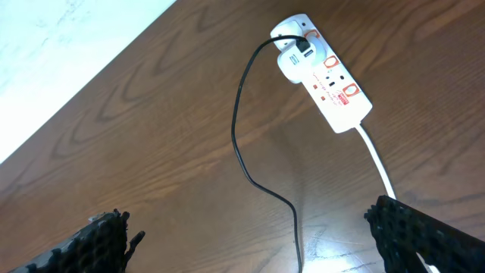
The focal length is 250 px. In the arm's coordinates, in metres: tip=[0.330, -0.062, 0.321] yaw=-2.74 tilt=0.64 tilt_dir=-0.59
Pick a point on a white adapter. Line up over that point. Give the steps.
White adapter: at (311, 64)
Where the gripper would land: (318, 175)
Offset right in the image ~ 0.000 m
Offset up in the image ~ 0.165 m
Image right, in the arm's axes = (cos(yaw), sin(yaw)) = (cos(-2.74), sin(-2.74)) = (-0.920, -0.391)
Image up, in the arm's axes = (-sin(yaw), cos(yaw)) = (0.391, -0.920)
Move = offset right * image right + offset up * image up = 0.000 * (-0.920, -0.391) + 0.165 * (0.391, -0.920) = (0.065, -0.152) m
Target = tip + move = (0.330, -0.062) + (0.065, -0.152) = (0.395, -0.214) m
Length of the move = sqrt(0.065**2 + (-0.152)**2) = 0.165 m
Lined up before the move (within 0.02 m)? 0.165 >= 0.02, so no
